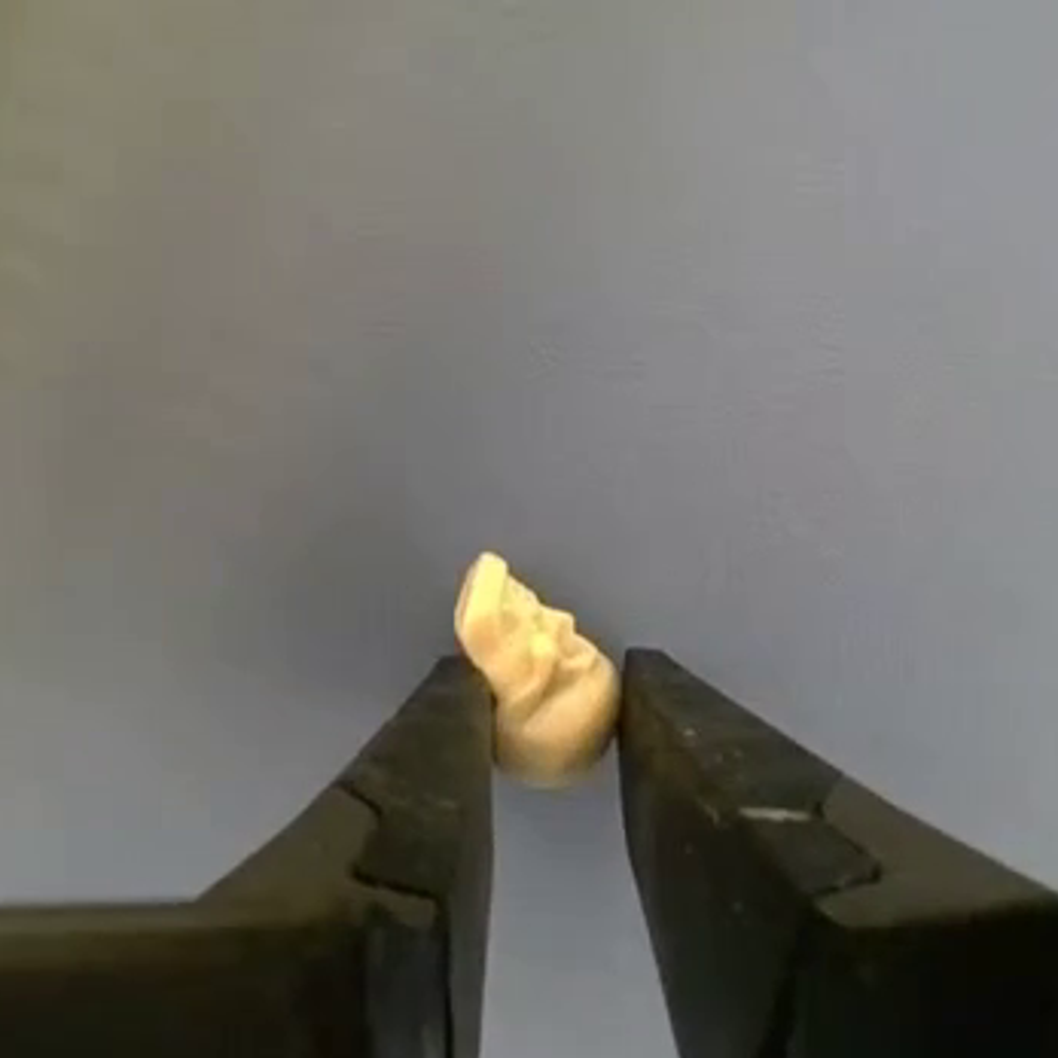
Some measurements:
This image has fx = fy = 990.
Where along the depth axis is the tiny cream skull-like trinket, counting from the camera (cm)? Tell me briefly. It's 10.2 cm away.
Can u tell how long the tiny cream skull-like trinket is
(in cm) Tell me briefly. Probably 2.4 cm.
